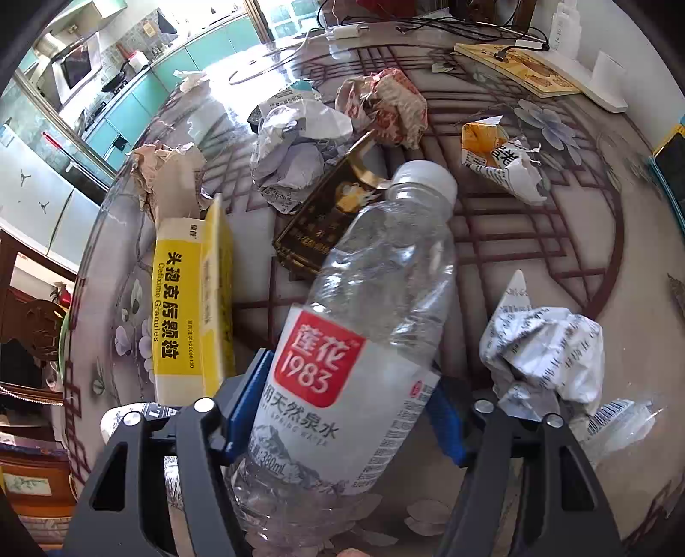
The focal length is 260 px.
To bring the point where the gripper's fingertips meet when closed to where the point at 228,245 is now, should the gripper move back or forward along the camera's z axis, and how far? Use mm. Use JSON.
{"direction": "forward", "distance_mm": 33}

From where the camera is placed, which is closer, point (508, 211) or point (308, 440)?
point (308, 440)

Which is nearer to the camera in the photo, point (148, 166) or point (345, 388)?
point (345, 388)

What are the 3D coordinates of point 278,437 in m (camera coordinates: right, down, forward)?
(-0.020, 0.045, 0.069)

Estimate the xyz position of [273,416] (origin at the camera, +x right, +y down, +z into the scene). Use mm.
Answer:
(-21, 39, 71)

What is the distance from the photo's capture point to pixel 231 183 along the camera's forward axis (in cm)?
19.9

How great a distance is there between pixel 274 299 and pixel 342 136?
0.102 meters

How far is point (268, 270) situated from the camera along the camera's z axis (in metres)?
0.161

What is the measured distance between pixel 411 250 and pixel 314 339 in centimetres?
4.5

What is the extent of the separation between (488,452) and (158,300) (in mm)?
165

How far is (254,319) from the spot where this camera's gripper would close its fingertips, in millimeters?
62

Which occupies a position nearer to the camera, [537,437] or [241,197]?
[537,437]

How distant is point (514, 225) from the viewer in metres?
0.138

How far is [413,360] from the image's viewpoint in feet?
0.235

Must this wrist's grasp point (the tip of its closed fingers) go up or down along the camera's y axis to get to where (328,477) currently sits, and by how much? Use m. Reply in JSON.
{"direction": "down", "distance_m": 0.021}

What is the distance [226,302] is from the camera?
137 mm

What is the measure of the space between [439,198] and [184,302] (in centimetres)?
14.3

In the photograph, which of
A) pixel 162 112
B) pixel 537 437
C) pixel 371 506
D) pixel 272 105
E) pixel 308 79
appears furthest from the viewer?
pixel 162 112

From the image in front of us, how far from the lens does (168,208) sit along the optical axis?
165mm

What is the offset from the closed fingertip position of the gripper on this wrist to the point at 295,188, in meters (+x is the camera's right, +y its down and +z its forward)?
(-0.029, -0.095, 0.014)

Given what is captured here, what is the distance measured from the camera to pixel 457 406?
0.247 ft

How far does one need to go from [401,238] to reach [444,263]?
0.018 m

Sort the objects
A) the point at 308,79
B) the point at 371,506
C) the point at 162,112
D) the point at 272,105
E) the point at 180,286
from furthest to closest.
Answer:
the point at 162,112 → the point at 308,79 → the point at 272,105 → the point at 180,286 → the point at 371,506

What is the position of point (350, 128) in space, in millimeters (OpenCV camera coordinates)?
(4, -88, 126)

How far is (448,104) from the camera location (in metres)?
0.187

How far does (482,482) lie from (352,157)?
6.10 inches

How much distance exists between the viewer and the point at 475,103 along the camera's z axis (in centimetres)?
18.3
